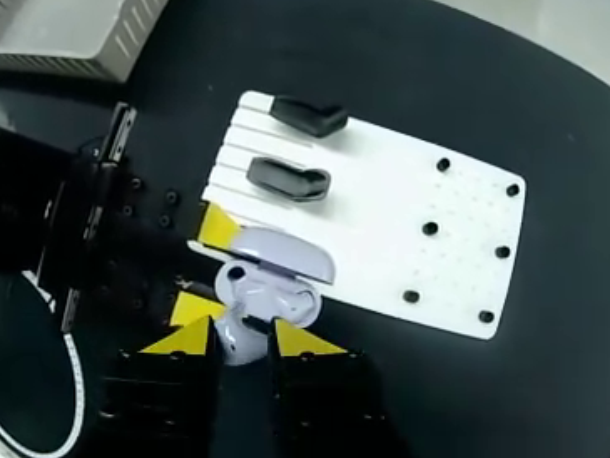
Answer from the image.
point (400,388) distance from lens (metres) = 0.291
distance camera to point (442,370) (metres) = 0.293
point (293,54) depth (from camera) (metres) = 0.333
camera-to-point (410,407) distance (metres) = 0.289
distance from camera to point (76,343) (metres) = 0.293
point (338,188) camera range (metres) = 0.306
